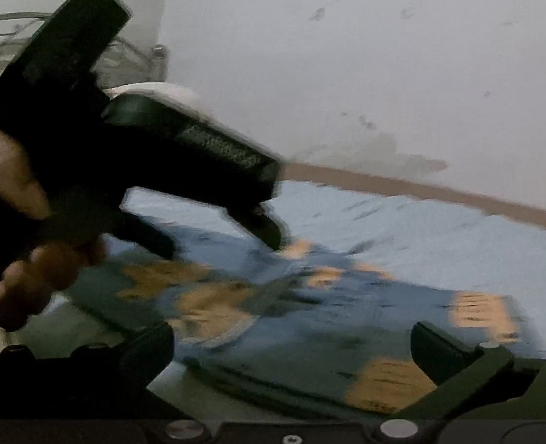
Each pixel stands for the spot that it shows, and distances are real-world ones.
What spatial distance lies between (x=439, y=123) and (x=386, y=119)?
8.89 inches

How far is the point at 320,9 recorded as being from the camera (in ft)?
4.821

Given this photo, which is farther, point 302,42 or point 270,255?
point 302,42

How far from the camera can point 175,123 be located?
152 mm

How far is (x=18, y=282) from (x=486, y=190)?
1.540 metres

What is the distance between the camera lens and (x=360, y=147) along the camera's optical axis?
5.027ft

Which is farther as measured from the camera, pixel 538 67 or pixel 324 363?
pixel 538 67

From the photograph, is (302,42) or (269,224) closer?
(269,224)

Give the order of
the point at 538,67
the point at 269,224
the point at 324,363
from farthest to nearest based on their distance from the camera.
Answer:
1. the point at 538,67
2. the point at 269,224
3. the point at 324,363

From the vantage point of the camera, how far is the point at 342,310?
0.231 m

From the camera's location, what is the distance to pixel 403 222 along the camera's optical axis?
0.519 metres

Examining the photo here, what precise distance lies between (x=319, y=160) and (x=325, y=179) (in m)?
0.399

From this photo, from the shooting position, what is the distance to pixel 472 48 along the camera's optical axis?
3.975 ft

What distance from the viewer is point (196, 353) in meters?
0.175

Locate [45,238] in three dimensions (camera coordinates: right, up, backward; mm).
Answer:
(-107, -7, -148)

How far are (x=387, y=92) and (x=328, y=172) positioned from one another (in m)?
0.443

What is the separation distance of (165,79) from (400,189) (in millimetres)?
1486

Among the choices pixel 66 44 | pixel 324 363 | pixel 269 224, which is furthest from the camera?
pixel 269 224

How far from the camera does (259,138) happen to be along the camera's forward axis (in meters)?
1.753

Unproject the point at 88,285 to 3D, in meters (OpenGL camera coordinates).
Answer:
(-0.128, -0.042, -0.228)

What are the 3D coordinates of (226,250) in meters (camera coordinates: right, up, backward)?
(-0.043, -0.026, -0.333)

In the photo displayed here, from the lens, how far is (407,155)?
1444 millimetres

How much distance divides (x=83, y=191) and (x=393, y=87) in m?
1.487
